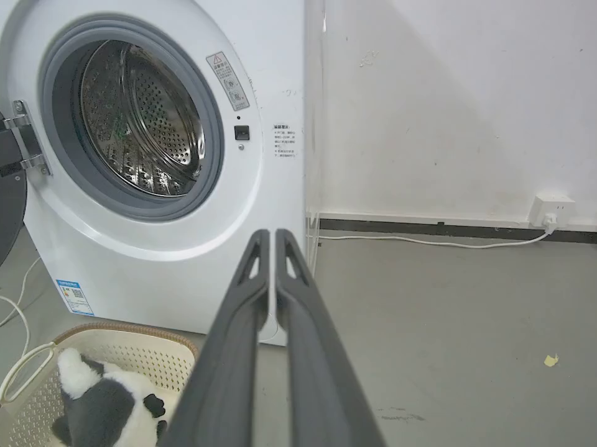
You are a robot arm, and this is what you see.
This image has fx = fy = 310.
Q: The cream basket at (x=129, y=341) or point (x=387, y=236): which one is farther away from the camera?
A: Point (x=387, y=236)
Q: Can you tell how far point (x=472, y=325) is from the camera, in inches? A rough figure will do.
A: 30 in
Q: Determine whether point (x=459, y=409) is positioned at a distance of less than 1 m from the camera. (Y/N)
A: Y
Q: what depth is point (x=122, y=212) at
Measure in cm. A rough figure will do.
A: 57 cm
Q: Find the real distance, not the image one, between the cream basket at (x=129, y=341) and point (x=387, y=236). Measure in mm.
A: 837 mm
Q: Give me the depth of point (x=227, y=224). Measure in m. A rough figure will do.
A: 0.54 m
